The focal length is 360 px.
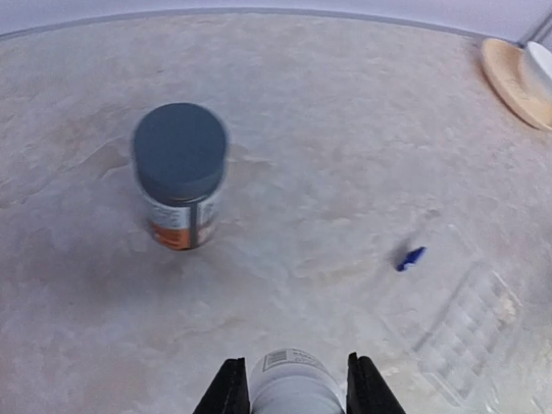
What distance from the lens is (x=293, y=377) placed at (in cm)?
9.6

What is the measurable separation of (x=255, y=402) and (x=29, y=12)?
470mm

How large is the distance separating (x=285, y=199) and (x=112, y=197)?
142mm

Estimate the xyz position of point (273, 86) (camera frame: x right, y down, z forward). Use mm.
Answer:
(-3, -123, 355)

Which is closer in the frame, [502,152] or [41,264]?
[41,264]

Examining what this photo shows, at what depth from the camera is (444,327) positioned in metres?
0.284

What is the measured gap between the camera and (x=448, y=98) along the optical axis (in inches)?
16.64

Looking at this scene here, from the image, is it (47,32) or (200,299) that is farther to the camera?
(47,32)

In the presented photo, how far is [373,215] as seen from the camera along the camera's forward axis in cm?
31.6

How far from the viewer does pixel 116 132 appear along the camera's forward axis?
29.2 cm

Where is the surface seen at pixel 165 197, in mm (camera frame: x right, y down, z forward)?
(-57, -5, 181)

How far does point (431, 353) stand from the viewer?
0.890 ft

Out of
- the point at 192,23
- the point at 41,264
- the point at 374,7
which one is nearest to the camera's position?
the point at 41,264

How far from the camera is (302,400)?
0.088m

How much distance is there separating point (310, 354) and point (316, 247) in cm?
8.6

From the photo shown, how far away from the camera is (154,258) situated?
257mm

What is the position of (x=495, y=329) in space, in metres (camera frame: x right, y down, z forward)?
(0.213, 0.123, 0.295)

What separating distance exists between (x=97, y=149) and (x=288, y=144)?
0.562ft

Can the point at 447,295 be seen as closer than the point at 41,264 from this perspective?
No

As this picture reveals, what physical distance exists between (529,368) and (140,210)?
40.3 cm

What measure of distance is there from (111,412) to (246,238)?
167 millimetres

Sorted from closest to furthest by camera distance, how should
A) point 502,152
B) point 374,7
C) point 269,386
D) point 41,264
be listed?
point 269,386, point 41,264, point 502,152, point 374,7

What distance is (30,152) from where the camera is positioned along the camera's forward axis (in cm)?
26.4
